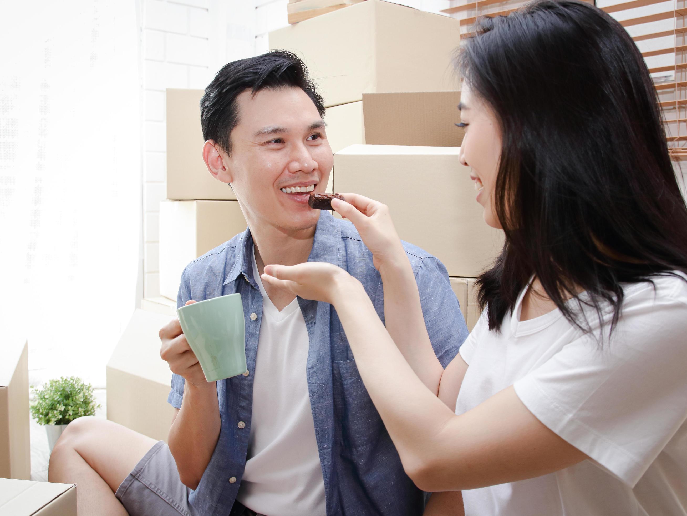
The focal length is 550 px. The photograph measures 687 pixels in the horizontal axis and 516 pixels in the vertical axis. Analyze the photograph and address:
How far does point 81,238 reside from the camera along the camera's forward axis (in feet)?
8.31

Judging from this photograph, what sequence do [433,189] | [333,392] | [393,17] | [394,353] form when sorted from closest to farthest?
[394,353]
[333,392]
[433,189]
[393,17]

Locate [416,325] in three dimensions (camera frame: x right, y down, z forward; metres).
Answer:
(0.12, 0.11, 0.88)

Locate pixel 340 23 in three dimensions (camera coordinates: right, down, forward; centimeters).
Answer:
(-1, -68, 161)

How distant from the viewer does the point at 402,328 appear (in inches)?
34.8

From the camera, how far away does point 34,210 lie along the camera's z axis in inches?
94.4

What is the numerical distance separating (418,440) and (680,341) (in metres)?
0.30

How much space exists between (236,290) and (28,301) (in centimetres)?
180

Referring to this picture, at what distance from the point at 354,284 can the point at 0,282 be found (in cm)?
215

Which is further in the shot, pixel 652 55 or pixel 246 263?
pixel 652 55

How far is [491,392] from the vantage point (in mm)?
774

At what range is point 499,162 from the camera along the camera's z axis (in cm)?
69

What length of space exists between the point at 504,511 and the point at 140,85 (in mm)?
2527

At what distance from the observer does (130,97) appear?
2.59 metres

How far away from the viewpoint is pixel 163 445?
45.7 inches

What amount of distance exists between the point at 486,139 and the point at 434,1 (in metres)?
1.67

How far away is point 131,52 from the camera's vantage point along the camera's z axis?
2560mm

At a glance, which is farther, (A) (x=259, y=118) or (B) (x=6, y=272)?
(B) (x=6, y=272)

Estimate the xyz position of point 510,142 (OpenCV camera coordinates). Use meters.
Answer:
(0.20, -0.14, 0.66)

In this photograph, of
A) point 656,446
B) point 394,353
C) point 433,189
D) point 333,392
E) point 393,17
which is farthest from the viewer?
point 393,17

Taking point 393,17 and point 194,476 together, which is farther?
point 393,17

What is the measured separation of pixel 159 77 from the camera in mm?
2732

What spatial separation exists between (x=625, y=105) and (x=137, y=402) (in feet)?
5.40
